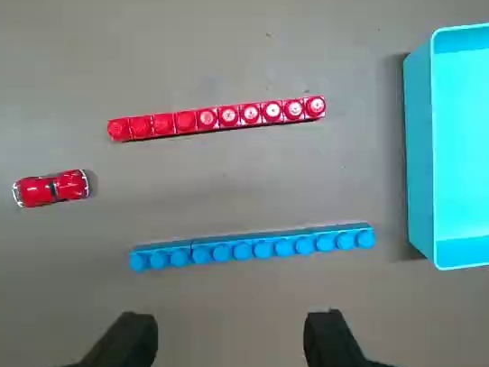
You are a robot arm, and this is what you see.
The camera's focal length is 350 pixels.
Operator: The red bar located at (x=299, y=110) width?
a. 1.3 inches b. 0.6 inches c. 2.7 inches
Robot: a. 1.3 inches
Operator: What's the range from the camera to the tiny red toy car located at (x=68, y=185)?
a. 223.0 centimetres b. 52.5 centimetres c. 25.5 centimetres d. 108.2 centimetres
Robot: b. 52.5 centimetres
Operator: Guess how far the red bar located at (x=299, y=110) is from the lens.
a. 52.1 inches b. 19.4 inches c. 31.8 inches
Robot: b. 19.4 inches
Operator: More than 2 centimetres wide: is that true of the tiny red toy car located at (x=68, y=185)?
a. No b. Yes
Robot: b. Yes
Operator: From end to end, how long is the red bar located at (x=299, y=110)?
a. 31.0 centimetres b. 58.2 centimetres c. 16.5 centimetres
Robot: a. 31.0 centimetres
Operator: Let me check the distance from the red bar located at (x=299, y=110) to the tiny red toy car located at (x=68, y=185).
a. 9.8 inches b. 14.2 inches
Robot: b. 14.2 inches
